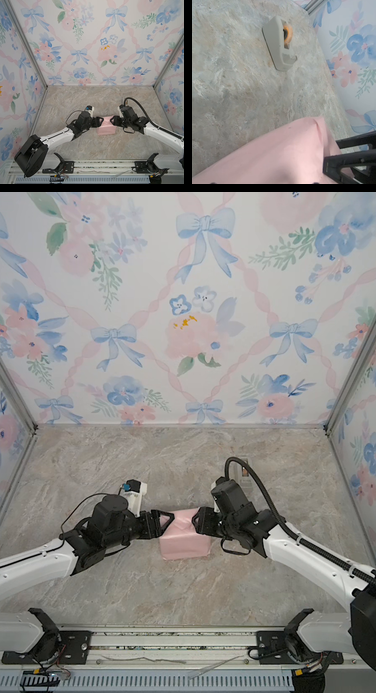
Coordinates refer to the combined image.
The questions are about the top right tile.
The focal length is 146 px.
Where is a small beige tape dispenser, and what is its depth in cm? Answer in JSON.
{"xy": [275, 40], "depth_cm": 35.9}
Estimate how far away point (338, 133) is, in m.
0.50
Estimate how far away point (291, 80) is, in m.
0.40
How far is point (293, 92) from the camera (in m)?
0.39
